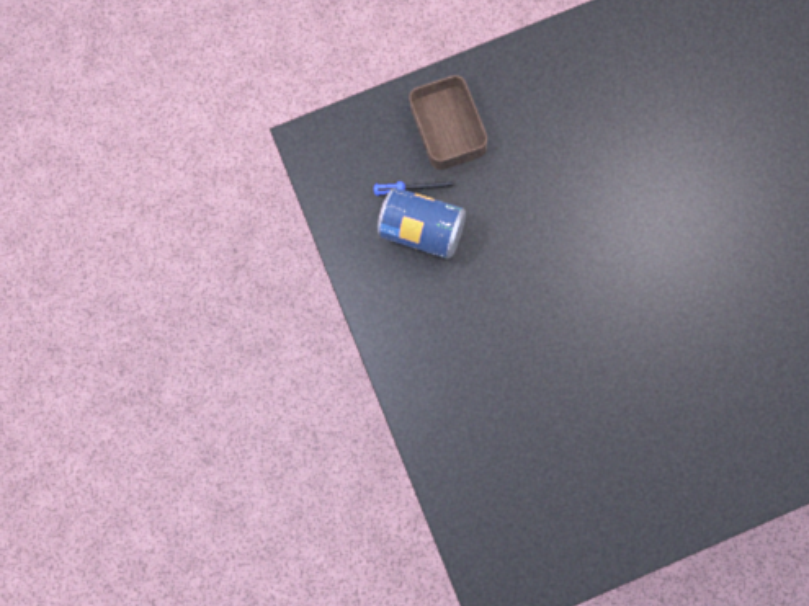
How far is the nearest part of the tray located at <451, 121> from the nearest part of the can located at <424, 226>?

0.06 metres

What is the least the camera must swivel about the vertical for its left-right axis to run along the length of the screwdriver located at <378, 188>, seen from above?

3°

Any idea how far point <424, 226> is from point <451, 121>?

0.21 metres

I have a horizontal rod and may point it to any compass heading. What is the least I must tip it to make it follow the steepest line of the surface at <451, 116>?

0°

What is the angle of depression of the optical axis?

75°

